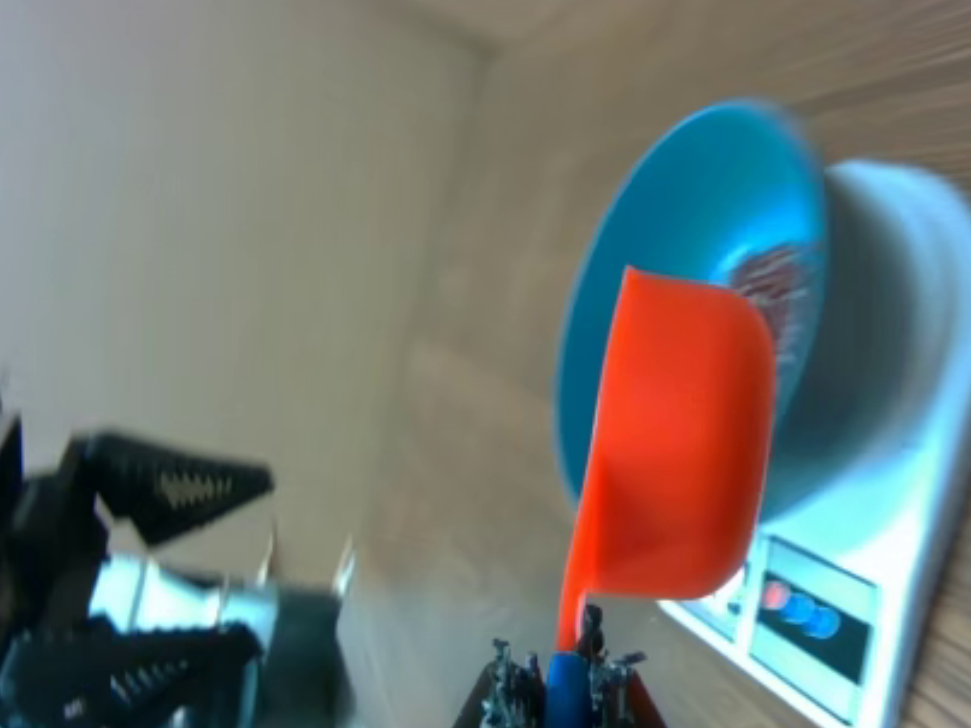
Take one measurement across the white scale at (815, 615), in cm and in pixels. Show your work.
Actual size: about 20.7 cm
Edge pixels: (770, 688), (961, 196)
Apparent size = sqrt((961 - 770)^2 + (688 - 196)^2) = 528 px
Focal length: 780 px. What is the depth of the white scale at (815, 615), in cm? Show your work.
Depth = focal length * actual size / apparent size = 780 * 20.7 / 528 = 30.6 cm
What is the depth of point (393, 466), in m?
0.991
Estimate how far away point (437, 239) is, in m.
1.034
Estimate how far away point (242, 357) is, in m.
0.979
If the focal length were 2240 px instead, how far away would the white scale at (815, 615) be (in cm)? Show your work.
Depth = focal length * actual size / apparent size = 2240 * 20.7 / 528 = 87.8 cm
